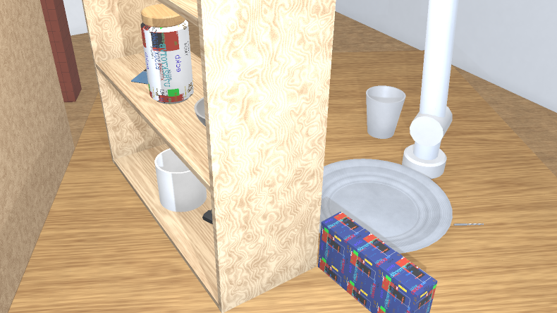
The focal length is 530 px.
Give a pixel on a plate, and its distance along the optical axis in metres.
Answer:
[387,201], 0.919 metres

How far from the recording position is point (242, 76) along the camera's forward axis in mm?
549

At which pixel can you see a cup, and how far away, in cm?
(383, 112), 105.9 cm

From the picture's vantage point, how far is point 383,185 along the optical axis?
3.152ft

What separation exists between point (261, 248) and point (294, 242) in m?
0.057

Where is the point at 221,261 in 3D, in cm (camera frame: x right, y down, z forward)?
(-7.3, 13.3, 66.7)

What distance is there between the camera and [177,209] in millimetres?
878

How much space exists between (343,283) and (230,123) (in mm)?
317

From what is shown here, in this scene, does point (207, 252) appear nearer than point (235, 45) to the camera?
No

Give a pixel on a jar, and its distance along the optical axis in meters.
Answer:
[166, 54], 0.730 meters

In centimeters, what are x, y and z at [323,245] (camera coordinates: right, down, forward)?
(6.5, 12.8, 75.8)

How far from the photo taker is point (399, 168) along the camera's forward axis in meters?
0.982

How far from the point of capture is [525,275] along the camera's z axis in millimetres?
784

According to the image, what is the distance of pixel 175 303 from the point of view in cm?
73.1

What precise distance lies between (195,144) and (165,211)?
23.9 centimetres

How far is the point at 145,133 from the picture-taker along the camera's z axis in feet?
3.355

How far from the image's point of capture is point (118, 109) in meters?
0.966

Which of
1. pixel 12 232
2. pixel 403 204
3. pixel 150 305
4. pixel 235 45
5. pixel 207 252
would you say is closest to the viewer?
pixel 235 45

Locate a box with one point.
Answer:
[375,274]

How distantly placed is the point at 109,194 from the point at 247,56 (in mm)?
504
